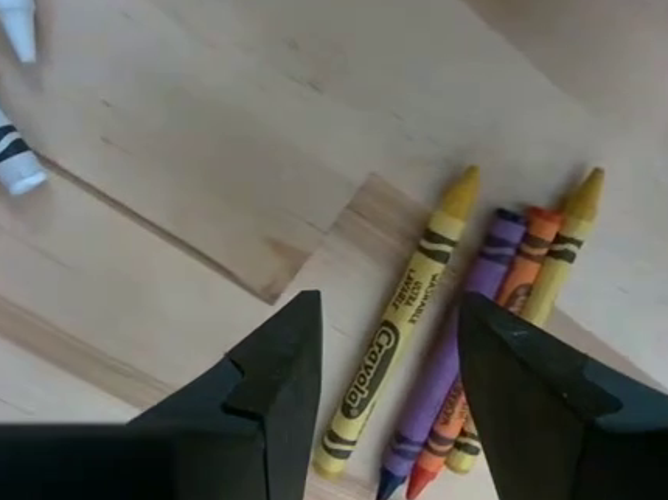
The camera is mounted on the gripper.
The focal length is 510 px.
How far ahead, along the approach direction, is the yellow crayon @ (429, 260) from the gripper fingers? Measure in cm. Say it as you would aloud.
Two centimetres
The gripper should point straight at the purple crayon @ (505, 232). How far must it move in each in-plane direction? Measure in cm. Say it as you would aloud.
Three centimetres to the right, one centimetre up
aligned with the yellow crayon @ (429, 260) within 2.1 centimetres? Yes or no?
Yes
